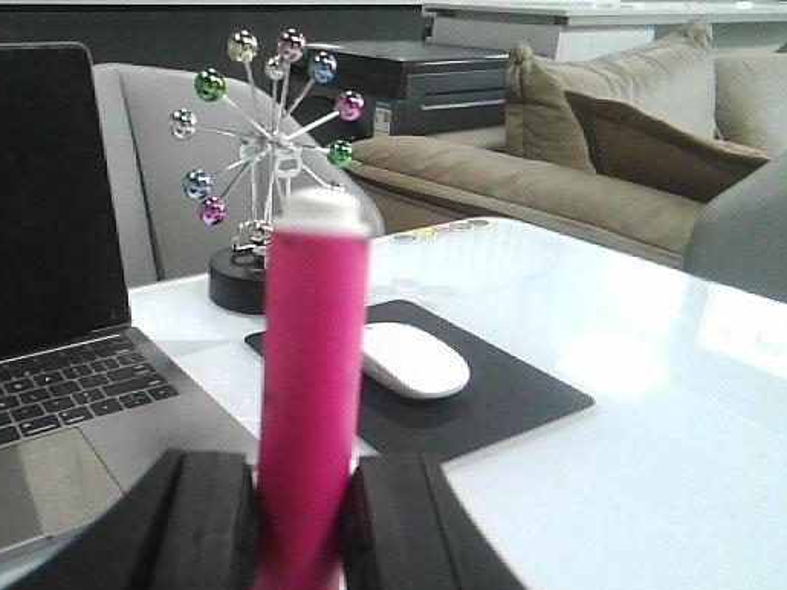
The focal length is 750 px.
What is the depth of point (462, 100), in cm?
190.2
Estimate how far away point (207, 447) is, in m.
0.436
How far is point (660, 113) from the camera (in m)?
1.802
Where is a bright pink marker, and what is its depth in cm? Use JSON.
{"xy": [318, 252], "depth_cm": 9.8}
